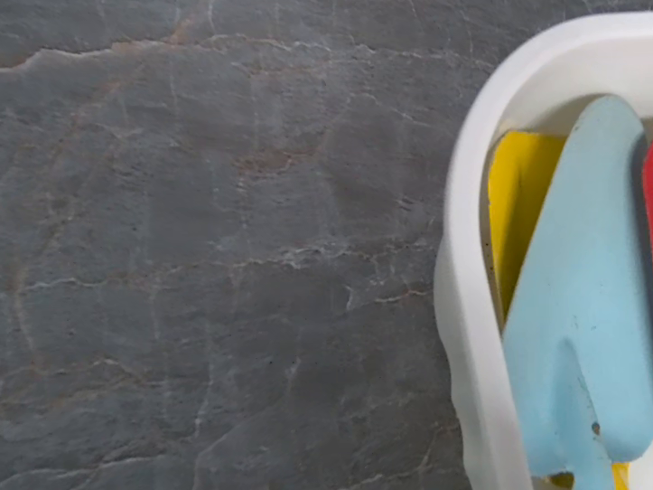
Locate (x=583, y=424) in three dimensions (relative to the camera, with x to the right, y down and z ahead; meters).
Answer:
(0.064, 0.043, 0.141)

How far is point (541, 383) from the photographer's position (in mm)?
141

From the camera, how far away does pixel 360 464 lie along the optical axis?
0.164 metres

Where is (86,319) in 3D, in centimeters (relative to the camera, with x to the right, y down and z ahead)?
(-5.4, 1.7, 17.2)

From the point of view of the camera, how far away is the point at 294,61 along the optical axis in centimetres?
19.2

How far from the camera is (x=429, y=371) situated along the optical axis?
0.560 ft

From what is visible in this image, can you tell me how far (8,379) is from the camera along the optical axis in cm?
16.8

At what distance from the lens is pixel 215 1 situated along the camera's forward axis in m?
0.195

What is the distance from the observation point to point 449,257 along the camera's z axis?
0.113 m

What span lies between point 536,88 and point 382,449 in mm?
97

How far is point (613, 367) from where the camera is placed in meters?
0.154

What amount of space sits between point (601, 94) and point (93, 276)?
0.441 ft

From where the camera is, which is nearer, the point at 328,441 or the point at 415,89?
the point at 328,441

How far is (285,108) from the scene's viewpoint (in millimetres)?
188

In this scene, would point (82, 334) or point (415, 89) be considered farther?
point (415, 89)

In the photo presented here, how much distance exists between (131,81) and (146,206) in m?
0.033

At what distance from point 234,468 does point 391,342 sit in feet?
0.158

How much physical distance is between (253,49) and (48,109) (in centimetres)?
5.3

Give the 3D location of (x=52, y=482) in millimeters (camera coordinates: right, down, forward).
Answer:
(-58, 50, 163)

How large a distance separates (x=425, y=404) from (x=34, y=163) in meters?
0.114
